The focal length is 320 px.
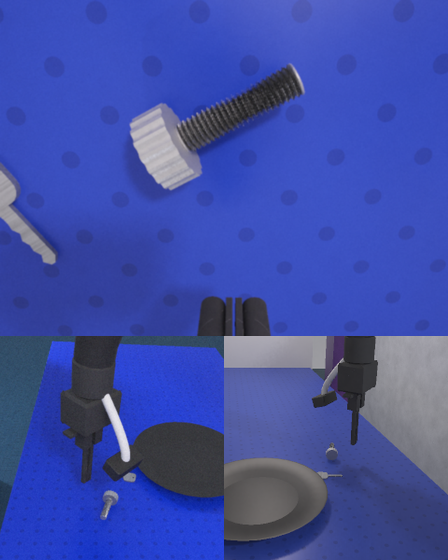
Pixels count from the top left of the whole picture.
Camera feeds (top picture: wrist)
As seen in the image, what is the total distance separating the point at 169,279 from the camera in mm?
152

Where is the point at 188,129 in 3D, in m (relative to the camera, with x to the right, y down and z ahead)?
(-0.012, -0.013, 0.108)

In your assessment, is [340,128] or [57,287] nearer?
[340,128]

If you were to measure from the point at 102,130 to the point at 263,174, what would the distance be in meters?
0.07

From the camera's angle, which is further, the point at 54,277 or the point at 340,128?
the point at 54,277

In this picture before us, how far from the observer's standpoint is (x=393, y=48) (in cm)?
11.8

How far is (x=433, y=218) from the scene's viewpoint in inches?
5.60

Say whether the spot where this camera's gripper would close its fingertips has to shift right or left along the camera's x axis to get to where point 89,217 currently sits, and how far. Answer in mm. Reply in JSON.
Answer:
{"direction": "left", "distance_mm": 62}

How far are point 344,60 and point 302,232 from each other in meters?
0.07

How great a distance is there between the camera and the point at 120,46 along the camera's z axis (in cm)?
11.6

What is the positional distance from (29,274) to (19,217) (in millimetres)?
31

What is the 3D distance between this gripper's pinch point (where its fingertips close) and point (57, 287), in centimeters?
9.8

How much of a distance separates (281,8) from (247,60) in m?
0.02

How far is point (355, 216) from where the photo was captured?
14.1 cm

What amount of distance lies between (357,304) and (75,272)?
0.452 feet

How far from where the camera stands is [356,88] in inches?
4.83

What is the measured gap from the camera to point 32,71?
119 mm

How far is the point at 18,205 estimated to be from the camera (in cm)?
13.7

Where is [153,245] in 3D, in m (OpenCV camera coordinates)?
(-0.032, 0.035, 0.145)

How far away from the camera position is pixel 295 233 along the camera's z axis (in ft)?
0.47

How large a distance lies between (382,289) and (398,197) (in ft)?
0.16

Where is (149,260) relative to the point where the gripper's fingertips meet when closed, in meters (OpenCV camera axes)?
(-0.038, -0.002, 0.048)

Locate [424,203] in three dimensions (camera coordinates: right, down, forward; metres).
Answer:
(0.088, 0.015, 0.140)
